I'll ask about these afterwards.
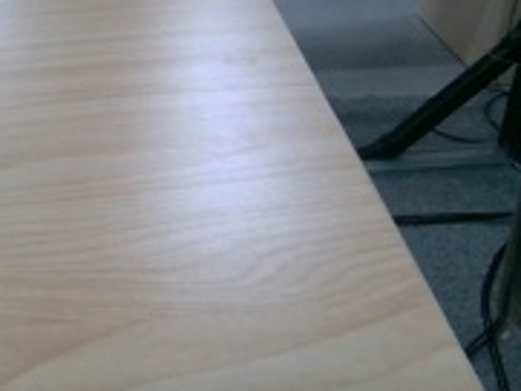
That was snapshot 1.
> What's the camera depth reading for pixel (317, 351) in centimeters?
18.5
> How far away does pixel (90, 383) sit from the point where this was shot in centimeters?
17.2
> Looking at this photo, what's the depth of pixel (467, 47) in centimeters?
187.2
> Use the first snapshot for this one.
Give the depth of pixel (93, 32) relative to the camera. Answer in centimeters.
38.3
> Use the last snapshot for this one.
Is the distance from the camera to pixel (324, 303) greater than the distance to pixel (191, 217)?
no
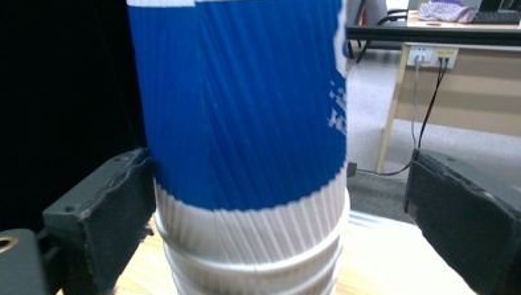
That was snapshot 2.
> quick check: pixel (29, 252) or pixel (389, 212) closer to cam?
pixel (29, 252)
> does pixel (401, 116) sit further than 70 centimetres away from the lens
yes
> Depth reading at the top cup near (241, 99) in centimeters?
7.3
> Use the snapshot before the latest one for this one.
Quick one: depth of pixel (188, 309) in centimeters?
19.6
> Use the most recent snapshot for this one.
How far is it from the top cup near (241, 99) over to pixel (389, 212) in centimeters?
143.5
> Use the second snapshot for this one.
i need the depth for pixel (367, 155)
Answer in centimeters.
172.9
